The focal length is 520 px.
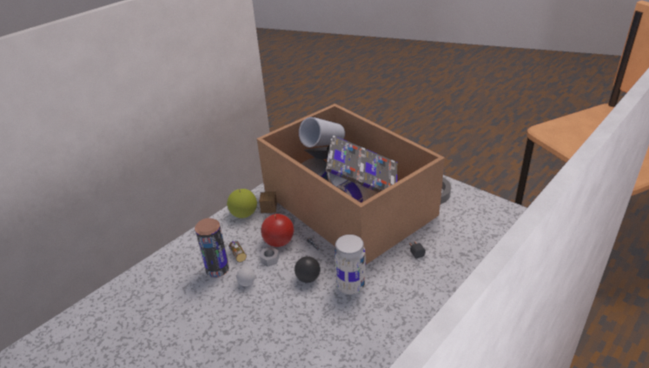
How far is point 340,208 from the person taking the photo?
1.112 metres

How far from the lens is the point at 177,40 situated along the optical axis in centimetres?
145.9

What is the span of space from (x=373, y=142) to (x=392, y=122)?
1594 millimetres

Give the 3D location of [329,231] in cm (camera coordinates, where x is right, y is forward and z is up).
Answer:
(1.2, 119.3, -11.0)

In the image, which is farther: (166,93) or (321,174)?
(166,93)

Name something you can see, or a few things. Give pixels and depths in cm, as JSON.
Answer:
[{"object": "battery", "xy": [237, 250], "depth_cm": 117.2}, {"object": "block", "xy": [268, 202], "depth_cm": 129.7}, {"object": "ball", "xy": [307, 269], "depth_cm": 108.2}]

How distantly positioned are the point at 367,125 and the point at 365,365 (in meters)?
0.618

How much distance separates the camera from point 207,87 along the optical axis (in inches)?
62.93

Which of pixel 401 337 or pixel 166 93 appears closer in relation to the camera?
pixel 401 337

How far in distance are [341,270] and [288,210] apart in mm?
320

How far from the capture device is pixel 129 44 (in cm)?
135.4

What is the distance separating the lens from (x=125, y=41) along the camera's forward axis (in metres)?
1.342

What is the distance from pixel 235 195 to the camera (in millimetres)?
1273

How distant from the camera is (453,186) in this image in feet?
4.480

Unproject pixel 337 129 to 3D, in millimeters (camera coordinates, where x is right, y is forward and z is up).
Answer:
(33, 1318, 140)

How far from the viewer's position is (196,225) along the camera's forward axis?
1083 millimetres

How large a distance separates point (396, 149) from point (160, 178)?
75.6 cm
